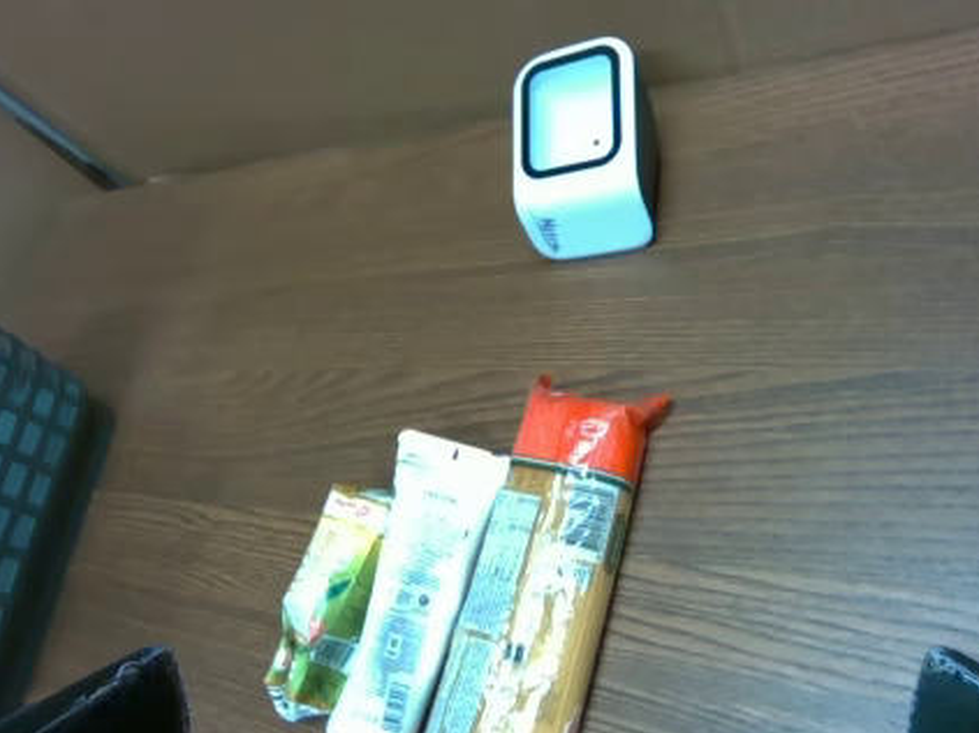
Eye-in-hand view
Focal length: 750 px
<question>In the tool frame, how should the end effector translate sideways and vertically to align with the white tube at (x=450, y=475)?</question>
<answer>left: 2.4 inches; down: 6.2 inches</answer>
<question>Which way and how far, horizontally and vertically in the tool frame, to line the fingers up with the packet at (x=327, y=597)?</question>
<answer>left: 5.2 inches; down: 8.4 inches</answer>
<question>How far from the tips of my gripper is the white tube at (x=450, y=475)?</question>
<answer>approximately 14.9 inches</answer>
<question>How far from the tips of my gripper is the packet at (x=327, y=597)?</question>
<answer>approximately 15.0 inches</answer>
